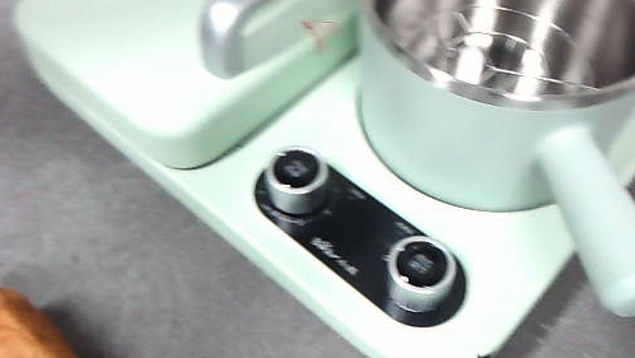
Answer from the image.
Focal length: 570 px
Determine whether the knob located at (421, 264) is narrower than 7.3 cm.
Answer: yes
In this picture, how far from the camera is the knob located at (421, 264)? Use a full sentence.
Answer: Along the camera's viewing axis, the knob located at (421, 264) is 28.3 cm out.
